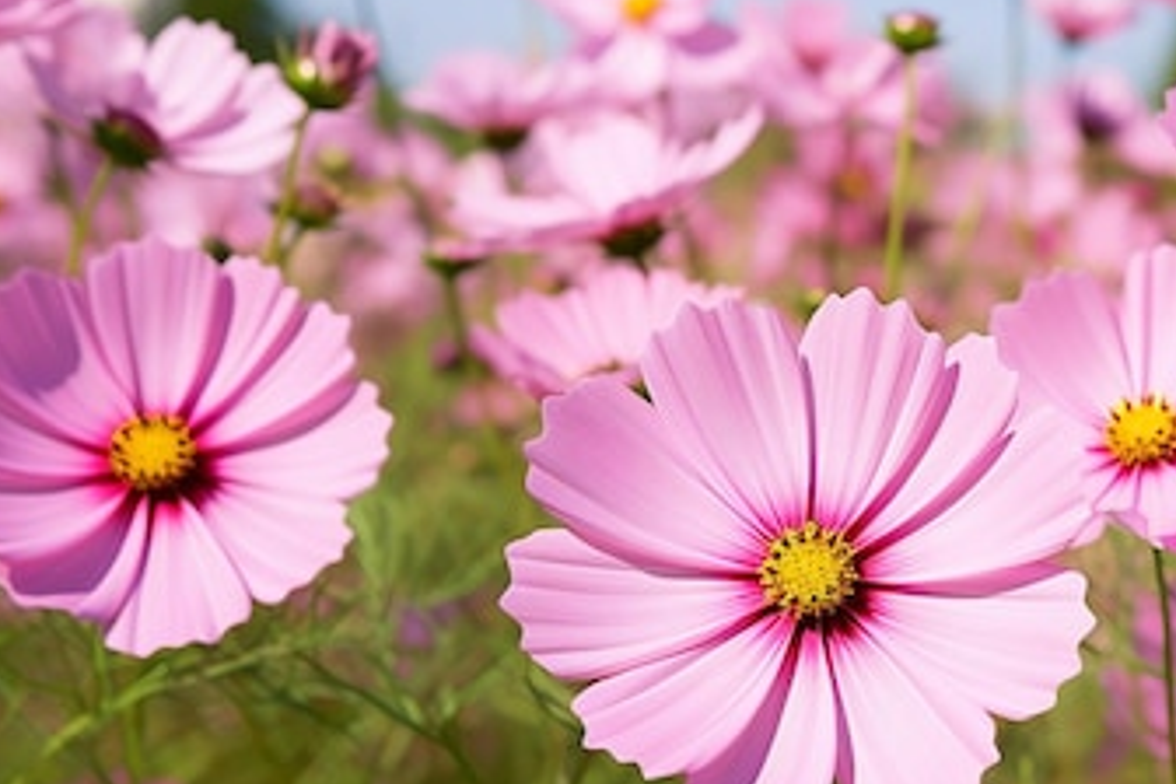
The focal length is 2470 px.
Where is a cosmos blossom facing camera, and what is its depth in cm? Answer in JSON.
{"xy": [803, 565], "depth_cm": 32.0}
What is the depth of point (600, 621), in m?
0.310
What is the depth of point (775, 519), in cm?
32.8
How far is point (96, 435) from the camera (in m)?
0.363
